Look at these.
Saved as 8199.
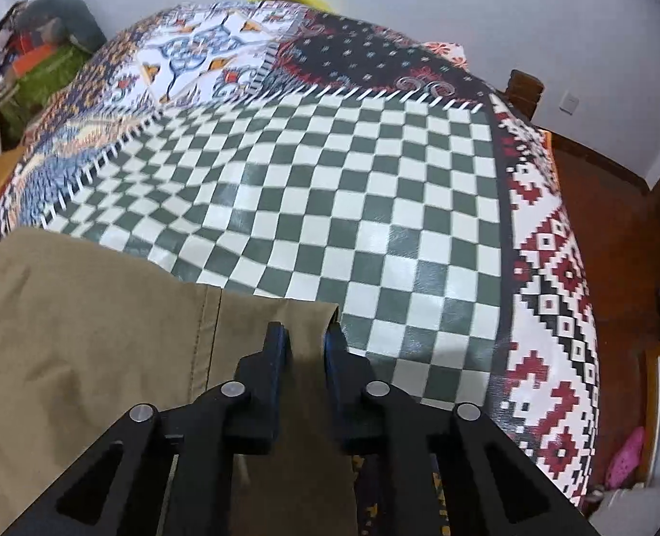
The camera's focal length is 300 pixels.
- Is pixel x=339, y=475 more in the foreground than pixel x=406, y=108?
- yes
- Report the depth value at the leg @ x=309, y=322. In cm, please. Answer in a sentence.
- The depth of the leg @ x=309, y=322 is 11.5cm.
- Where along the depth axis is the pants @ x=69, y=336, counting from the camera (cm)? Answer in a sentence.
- The pants @ x=69, y=336 have a depth from the camera of 8.7cm.
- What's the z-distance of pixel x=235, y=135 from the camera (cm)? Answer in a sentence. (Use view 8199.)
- Pixel x=235, y=135 has a depth from the camera of 18.5cm.
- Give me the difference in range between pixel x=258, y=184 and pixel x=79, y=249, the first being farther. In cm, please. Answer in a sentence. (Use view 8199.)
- Pixel x=258, y=184 is farther from the camera than pixel x=79, y=249 by 6.4cm.
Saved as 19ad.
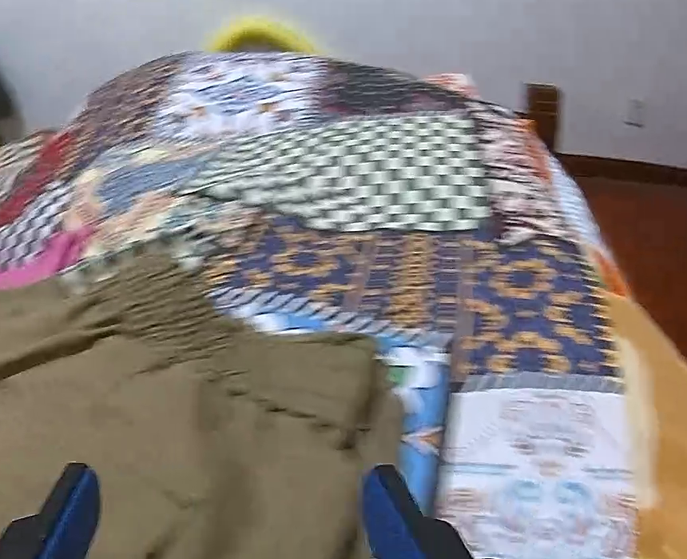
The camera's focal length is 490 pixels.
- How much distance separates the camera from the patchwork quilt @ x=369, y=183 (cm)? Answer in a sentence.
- Along the camera's viewing axis, the patchwork quilt @ x=369, y=183 is 46.3cm out.
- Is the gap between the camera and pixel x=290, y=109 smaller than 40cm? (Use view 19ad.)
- no
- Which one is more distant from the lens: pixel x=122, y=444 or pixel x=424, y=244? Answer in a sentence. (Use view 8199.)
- As for pixel x=122, y=444 and pixel x=424, y=244, the farther away is pixel x=424, y=244.
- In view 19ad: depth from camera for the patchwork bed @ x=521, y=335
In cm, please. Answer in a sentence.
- From the look of it, the patchwork bed @ x=521, y=335 is 28.1cm from the camera.
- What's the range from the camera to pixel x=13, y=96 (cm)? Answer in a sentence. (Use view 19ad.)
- The distance from the camera to pixel x=13, y=96 is 140.9cm.
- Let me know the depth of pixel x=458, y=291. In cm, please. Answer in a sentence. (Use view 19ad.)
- Pixel x=458, y=291 has a depth from the camera of 32.8cm.
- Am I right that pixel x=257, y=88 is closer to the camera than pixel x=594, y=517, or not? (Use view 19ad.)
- no
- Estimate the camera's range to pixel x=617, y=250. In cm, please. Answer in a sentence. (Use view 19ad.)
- The camera depth at pixel x=617, y=250 is 132.1cm.
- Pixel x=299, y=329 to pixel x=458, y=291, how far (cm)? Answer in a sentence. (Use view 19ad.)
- The direct distance between pixel x=299, y=329 and pixel x=458, y=291 works out to 11.3cm.
